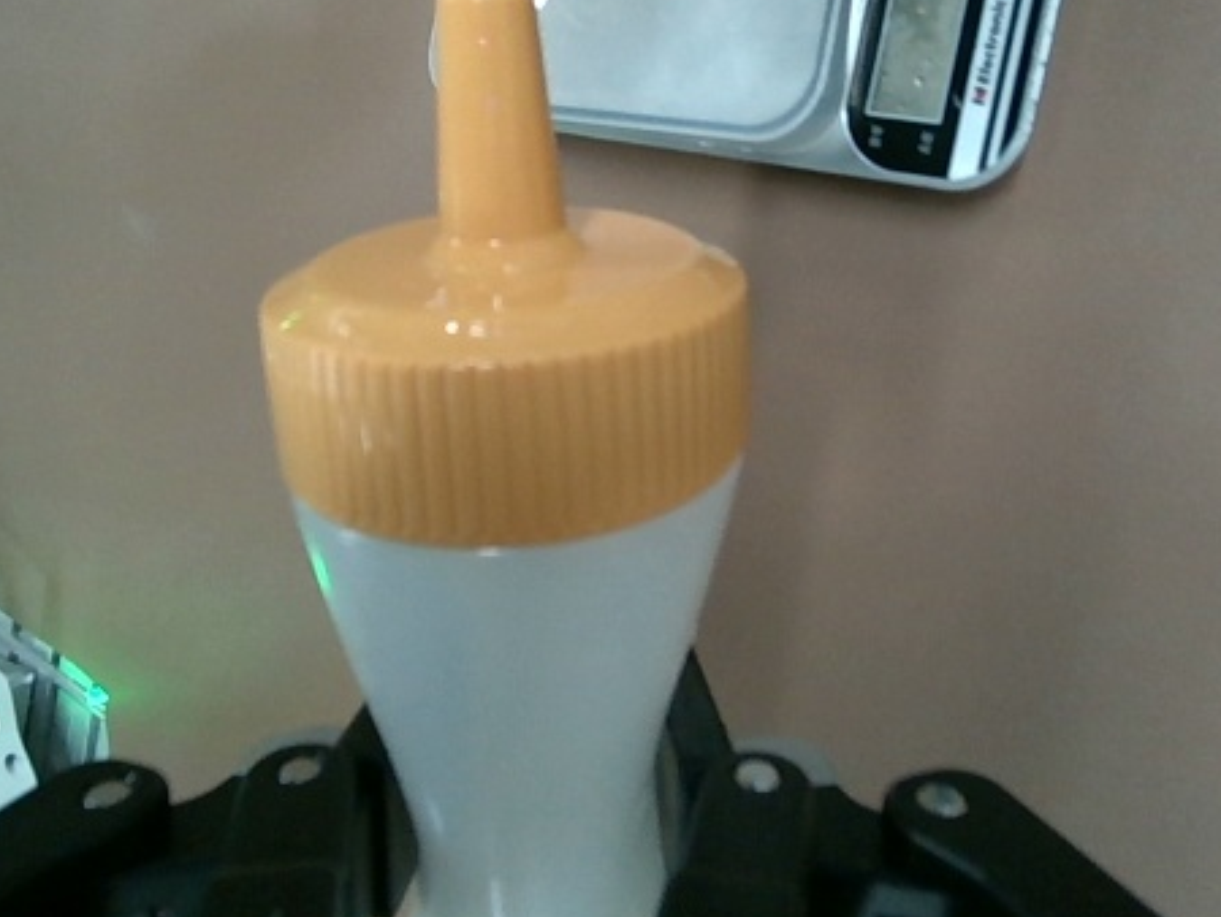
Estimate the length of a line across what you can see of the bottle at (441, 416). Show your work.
Physical size ≈ 4.2 cm
Opposite edges: (275, 416), (744, 416)
Size in pixels = 744 − 275 = 469 px
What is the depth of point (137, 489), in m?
0.502
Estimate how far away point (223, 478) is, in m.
0.468
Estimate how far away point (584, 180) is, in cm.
36.9
